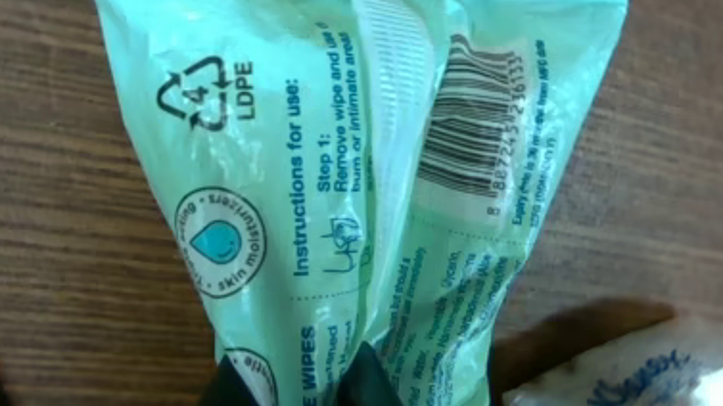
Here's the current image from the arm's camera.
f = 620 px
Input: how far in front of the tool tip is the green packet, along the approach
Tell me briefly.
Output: 6 millimeters more.
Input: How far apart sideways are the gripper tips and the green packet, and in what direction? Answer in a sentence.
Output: I'd say 7 millimeters to the right.
